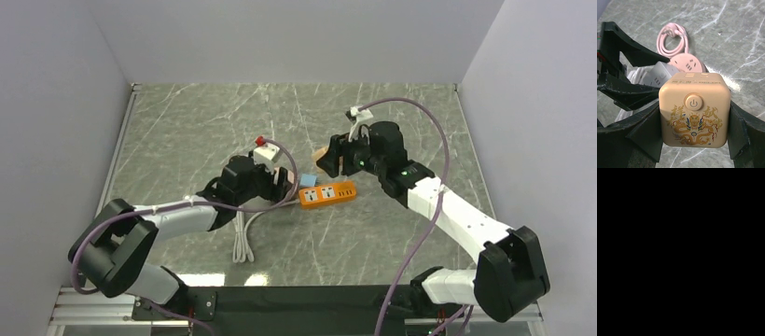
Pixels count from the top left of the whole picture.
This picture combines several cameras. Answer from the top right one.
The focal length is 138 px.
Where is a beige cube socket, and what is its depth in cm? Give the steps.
Position in the image: (695, 122)
Opposite edges: (659, 109), (729, 110)
Size in the image = √((729 - 659)² + (110 - 109)²) = 70 px
Physical size ≈ 5.5 cm
Depth = focal length × physical size / size in the image = 138 × 5.5 / 70 = 10.8 cm
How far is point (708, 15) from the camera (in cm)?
37.0
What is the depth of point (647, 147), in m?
0.093
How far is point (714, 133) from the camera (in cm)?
11.1
